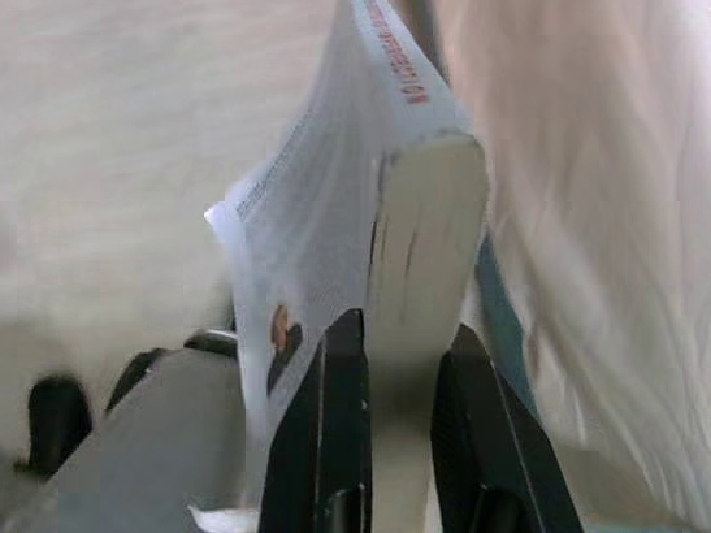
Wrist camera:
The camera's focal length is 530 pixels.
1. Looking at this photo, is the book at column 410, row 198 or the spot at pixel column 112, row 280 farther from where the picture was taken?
The spot at pixel column 112, row 280.
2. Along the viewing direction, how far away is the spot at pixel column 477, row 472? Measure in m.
0.067 m.
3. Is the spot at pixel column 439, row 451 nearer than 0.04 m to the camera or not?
No.
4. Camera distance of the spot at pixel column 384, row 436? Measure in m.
0.091 m.
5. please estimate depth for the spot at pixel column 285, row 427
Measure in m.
0.073 m.
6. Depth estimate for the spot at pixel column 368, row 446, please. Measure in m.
0.069 m.
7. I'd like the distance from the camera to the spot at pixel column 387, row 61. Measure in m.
0.100 m.
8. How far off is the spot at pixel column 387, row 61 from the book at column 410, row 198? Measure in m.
0.042 m.
